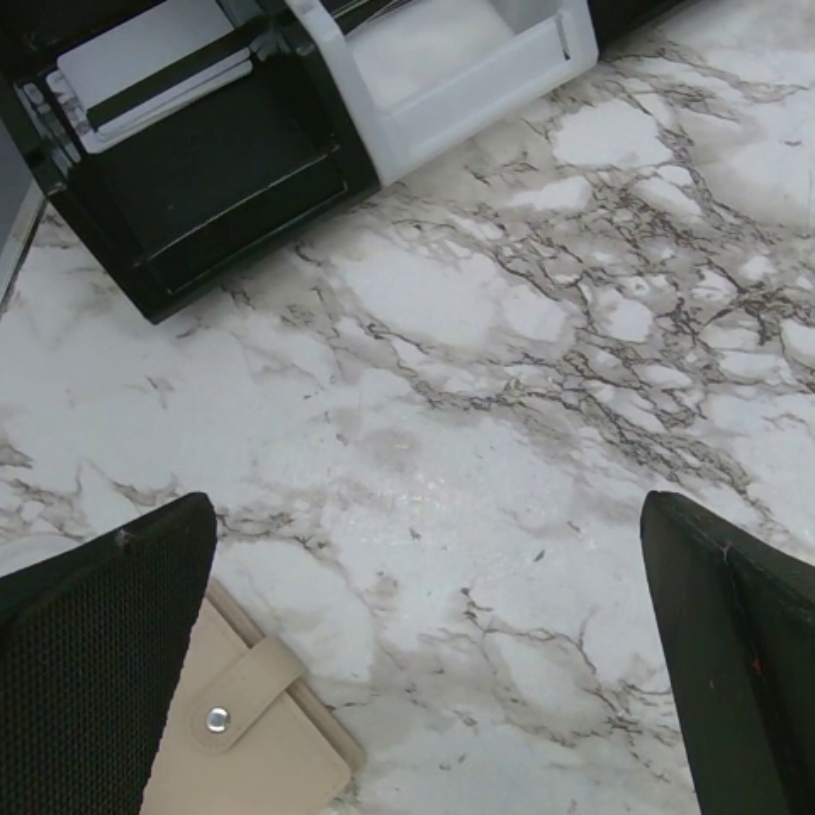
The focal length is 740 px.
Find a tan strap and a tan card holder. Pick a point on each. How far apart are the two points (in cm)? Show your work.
Tan strap: at (248, 686), depth ≈ 29.0 cm
Tan card holder: at (258, 756), depth ≈ 28.6 cm
Gap in the image plane ≈ 2.6 cm
Depth gap = 29.0 - 28.6 = 0.4 cm
Straight-line distance = √(gap in the image plane² + depth gap²) = √(2.6² + 0.4²) = 2.6 cm
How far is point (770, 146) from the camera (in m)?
0.367
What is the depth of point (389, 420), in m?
0.336
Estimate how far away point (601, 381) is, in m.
0.340
